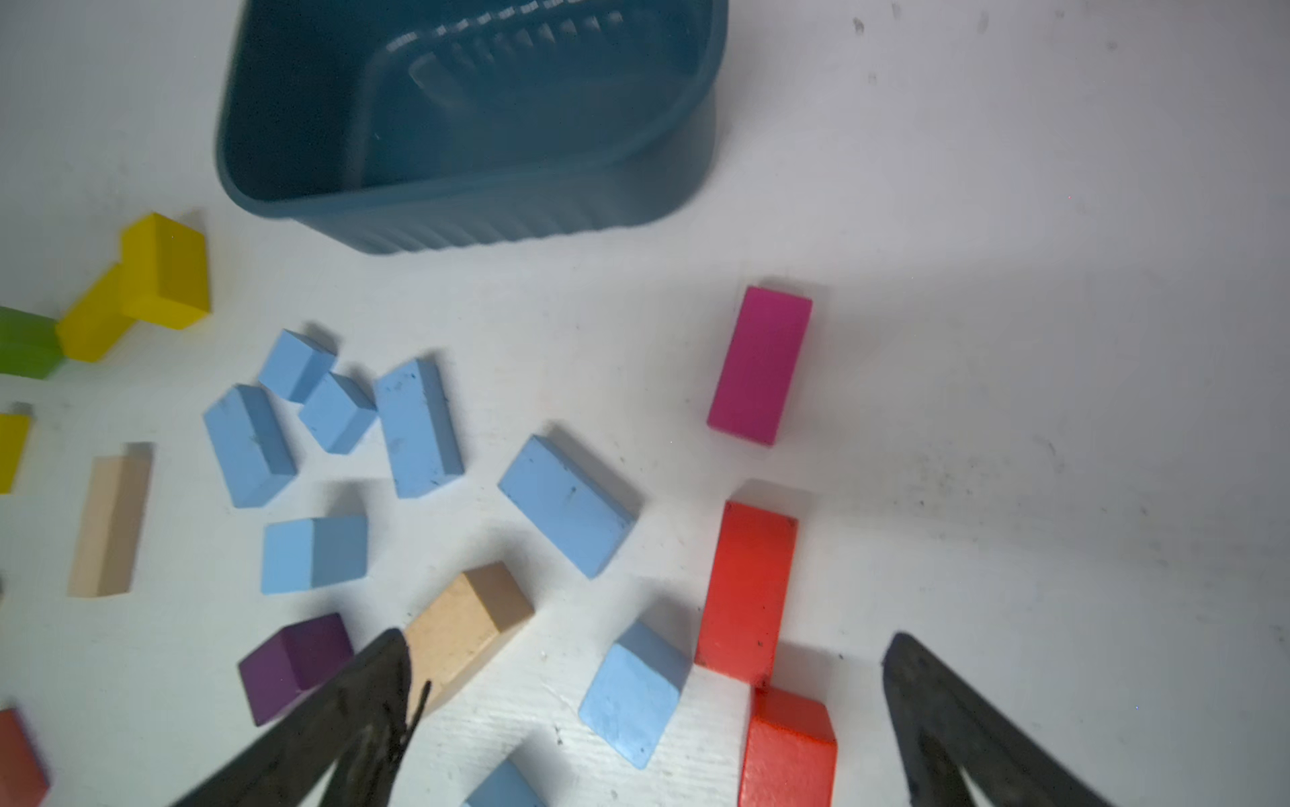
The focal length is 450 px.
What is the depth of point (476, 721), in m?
0.206
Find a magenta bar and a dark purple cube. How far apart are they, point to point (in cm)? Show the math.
Magenta bar: at (763, 351), depth ≈ 19.1 cm
Dark purple cube: at (306, 651), depth ≈ 20.7 cm
Offset in the image plane ≈ 24.1 cm
Depth offset = 20.7 − 19.1 = 1.6 cm
Straight-line distance = √(offset in the image plane² + depth offset²) = √(24.1² + 1.6²) = 24.2 cm
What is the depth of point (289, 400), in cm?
24.7
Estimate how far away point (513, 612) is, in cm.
19.5
